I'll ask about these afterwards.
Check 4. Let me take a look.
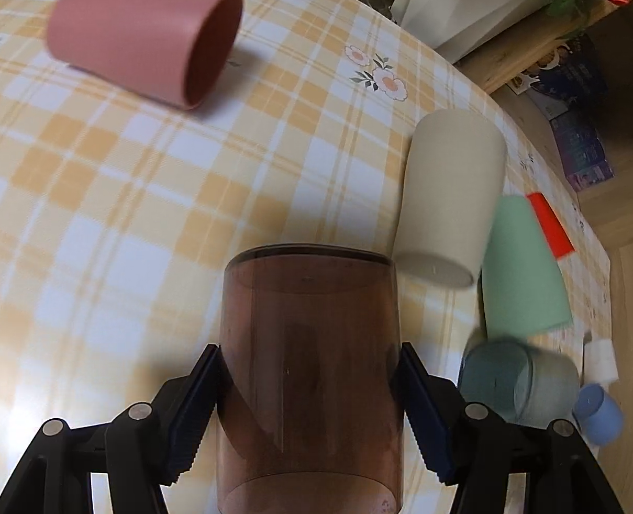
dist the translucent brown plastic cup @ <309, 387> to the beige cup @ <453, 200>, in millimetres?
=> Straight-line distance, the translucent brown plastic cup @ <309, 387> to the beige cup @ <453, 200>: 129mm.
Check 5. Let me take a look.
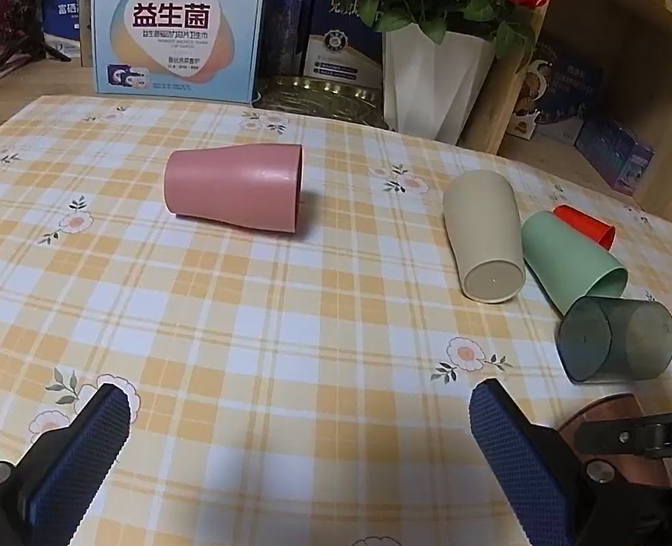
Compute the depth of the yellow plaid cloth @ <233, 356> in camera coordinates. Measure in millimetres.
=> The camera sees the yellow plaid cloth @ <233, 356> at a depth of 252mm.
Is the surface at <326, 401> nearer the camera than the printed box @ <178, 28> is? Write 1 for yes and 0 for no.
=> 1
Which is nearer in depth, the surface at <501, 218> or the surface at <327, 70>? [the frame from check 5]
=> Depth-wise, of the surface at <501, 218> and the surface at <327, 70>, the nearer is the surface at <501, 218>.
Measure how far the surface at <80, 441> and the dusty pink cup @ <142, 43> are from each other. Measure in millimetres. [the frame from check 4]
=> The real-world distance between the surface at <80, 441> and the dusty pink cup @ <142, 43> is approximately 156mm.
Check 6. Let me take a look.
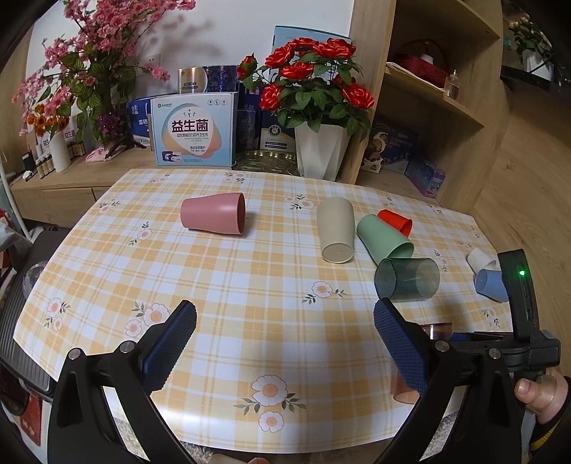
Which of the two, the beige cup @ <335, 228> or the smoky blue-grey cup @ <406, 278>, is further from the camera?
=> Between the beige cup @ <335, 228> and the smoky blue-grey cup @ <406, 278>, the greater distance from the camera belongs to the beige cup.
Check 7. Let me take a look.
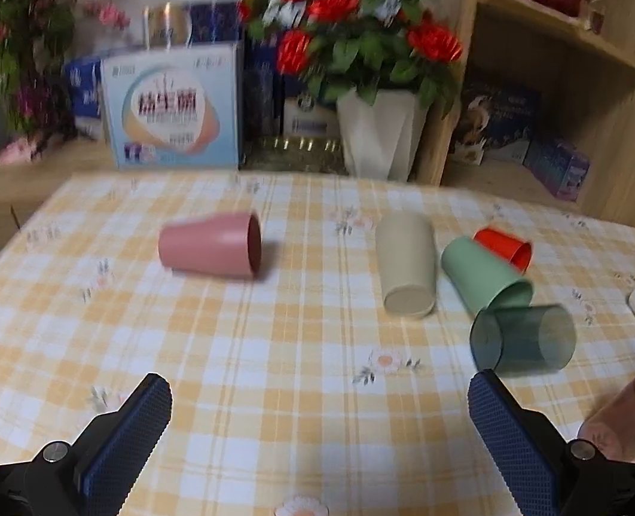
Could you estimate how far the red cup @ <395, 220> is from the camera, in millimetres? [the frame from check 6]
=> The scene depth at the red cup @ <395, 220> is 394mm.
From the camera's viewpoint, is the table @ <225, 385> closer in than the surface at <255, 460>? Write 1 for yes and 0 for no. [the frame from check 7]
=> 0
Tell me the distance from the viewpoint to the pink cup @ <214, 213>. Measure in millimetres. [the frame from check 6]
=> The range from the camera to the pink cup @ <214, 213> is 340mm.
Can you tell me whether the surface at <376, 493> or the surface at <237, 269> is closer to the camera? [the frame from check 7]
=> Comparing how far the surface at <376, 493> and the surface at <237, 269> are from the camera, the nearer is the surface at <376, 493>.
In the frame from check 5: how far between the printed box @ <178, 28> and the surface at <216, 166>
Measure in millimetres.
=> The distance separating the printed box @ <178, 28> and the surface at <216, 166> is roughly 381mm.
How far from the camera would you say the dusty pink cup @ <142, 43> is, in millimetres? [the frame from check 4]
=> Measured from the camera, the dusty pink cup @ <142, 43> is 107mm away.
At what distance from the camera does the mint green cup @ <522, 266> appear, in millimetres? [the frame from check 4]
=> The camera is separated from the mint green cup @ <522, 266> by 193mm.
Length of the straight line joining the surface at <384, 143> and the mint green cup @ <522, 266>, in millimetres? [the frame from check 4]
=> The segment joining the surface at <384, 143> and the mint green cup @ <522, 266> has a length of 135mm.
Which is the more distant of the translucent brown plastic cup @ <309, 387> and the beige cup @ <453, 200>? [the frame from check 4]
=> Out of the translucent brown plastic cup @ <309, 387> and the beige cup @ <453, 200>, the one further from the camera is the beige cup.
